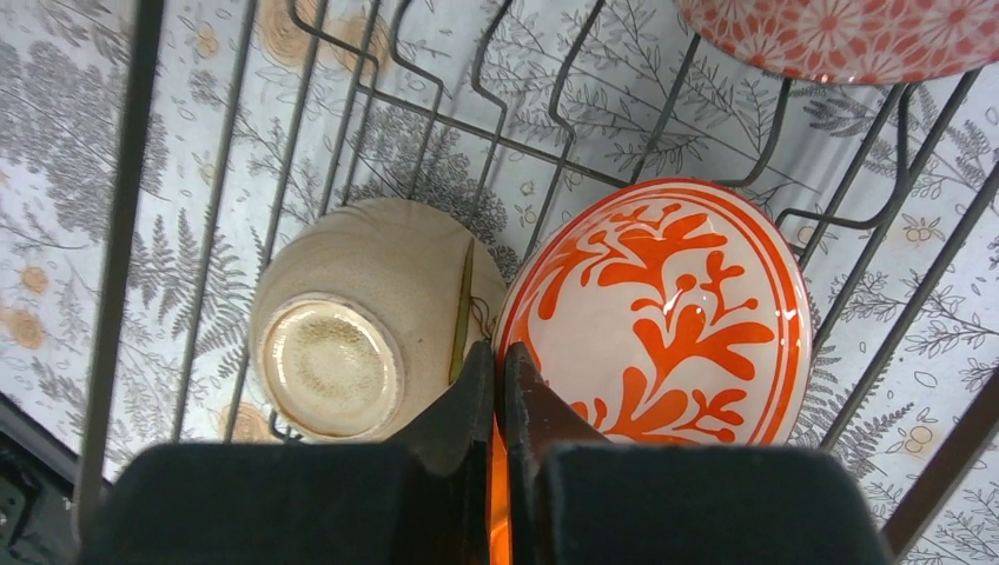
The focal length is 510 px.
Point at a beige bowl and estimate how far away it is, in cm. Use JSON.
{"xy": [358, 291], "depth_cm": 18.1}
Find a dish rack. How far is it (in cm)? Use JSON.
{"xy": [959, 452], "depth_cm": 12.5}
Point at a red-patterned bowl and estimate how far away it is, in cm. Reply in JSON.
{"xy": [656, 305], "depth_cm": 15.7}
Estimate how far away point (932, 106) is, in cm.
20.2
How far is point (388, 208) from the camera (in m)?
0.215
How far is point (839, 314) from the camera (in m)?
0.225
